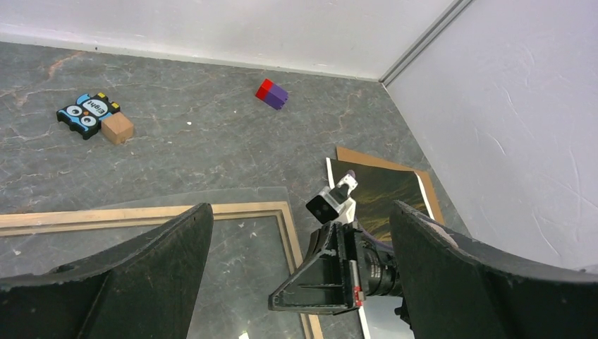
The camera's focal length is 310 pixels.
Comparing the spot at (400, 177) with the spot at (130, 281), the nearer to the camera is the spot at (130, 281).
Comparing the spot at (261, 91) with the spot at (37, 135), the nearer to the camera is the spot at (37, 135).
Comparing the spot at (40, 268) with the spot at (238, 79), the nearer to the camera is the spot at (40, 268).
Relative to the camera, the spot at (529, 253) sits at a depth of 704mm.
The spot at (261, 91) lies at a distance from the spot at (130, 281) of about 591mm.
